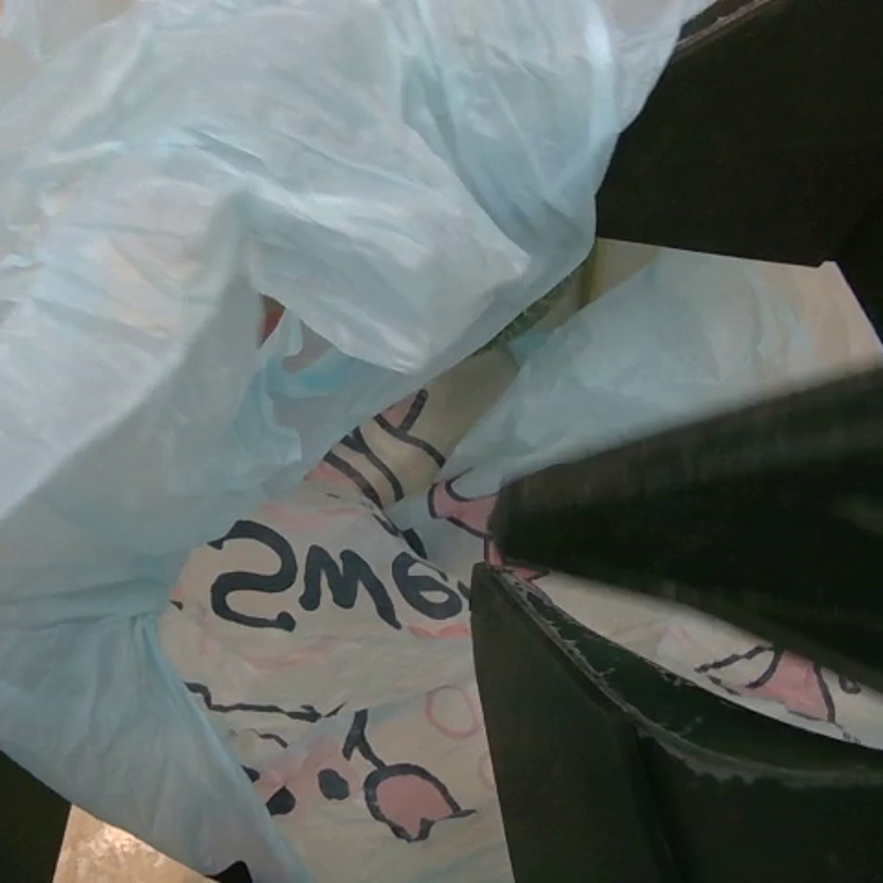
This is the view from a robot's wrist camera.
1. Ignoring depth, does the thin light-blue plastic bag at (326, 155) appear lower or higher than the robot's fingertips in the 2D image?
higher
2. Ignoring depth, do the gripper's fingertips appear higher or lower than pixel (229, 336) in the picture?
lower
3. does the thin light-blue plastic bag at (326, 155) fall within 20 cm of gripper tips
yes
